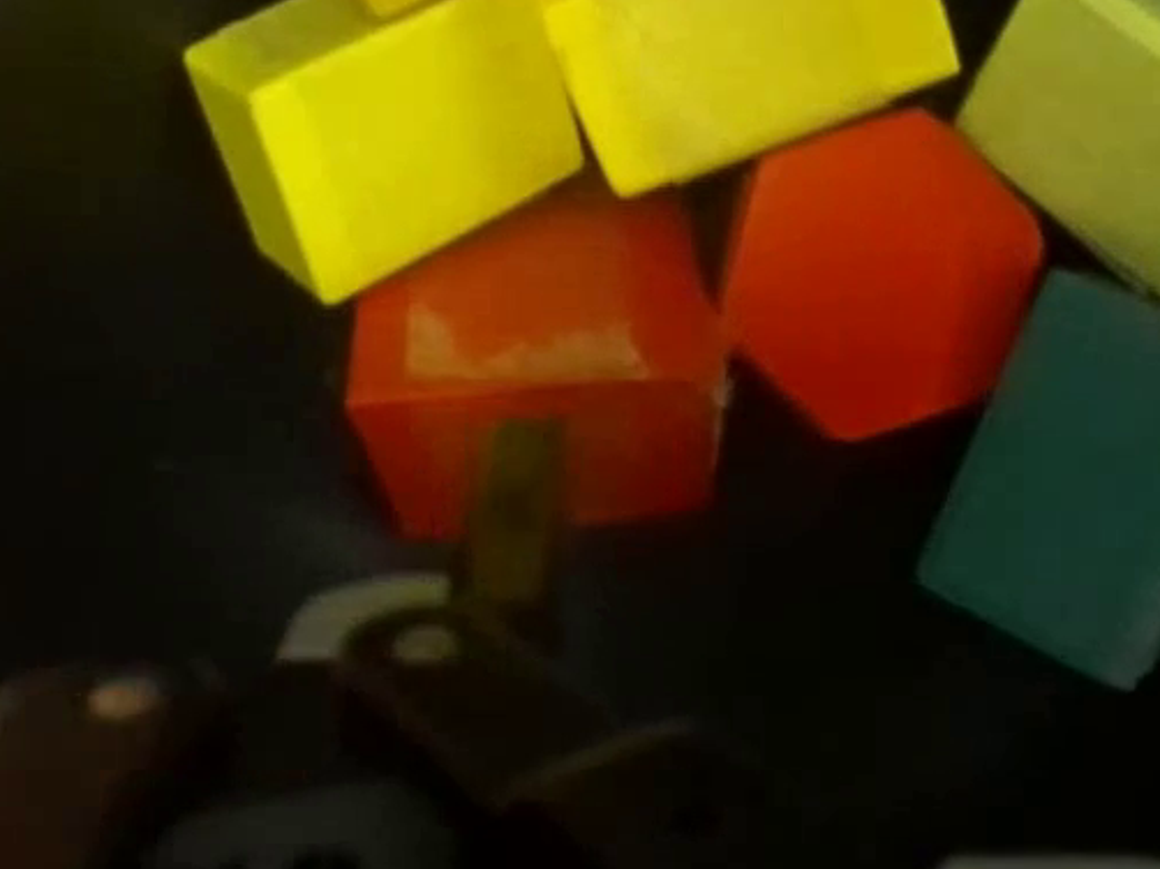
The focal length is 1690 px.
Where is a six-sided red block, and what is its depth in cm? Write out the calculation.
Position in the image: (883, 278)
Endpoints: (727, 327), (1038, 223)
Span in pixels = sqrt((1038 - 727)**2 + (327 - 223)**2) = 328 px
Real span ~ 3.8 cm
Depth = focal length * real span / span in pixels = 1690 * 3.8 / 328 = 19.6 cm
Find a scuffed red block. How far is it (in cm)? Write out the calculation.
Position in the image: (546, 310)
Endpoints: (344, 374), (722, 339)
Span in pixels = sqrt((722 - 344)**2 + (374 - 339)**2) = 380 px
Real span ~ 4.2 cm
Depth = focal length * real span / span in pixels = 1690 * 4.2 / 380 = 18.7 cm
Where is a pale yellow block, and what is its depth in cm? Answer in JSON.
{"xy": [1158, 109], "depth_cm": 18.7}
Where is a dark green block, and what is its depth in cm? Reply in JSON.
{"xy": [1110, 479], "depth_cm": 19.4}
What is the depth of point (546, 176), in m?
0.193
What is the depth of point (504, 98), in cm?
18.7
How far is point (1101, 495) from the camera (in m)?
0.195
